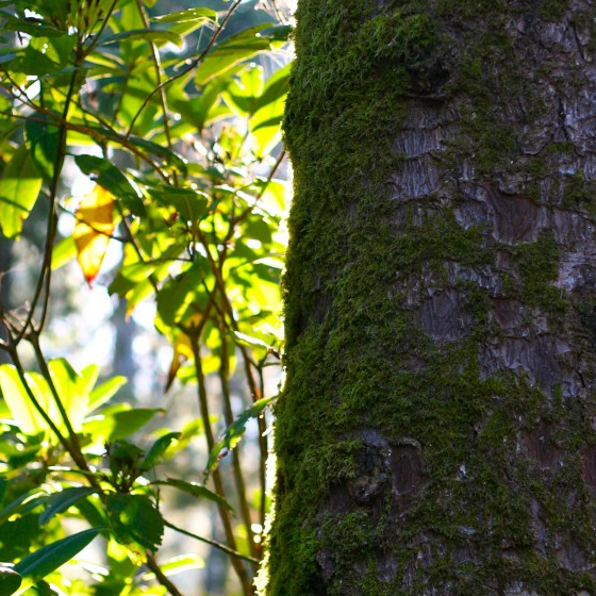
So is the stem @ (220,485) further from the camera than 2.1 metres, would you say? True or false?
false
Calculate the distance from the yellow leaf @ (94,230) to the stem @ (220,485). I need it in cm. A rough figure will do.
34 centimetres
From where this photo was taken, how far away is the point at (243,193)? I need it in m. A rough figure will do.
1.52 metres
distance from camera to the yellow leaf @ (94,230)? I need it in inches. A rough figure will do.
59 inches
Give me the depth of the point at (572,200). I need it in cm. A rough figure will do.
102 centimetres
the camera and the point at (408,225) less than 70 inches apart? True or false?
true
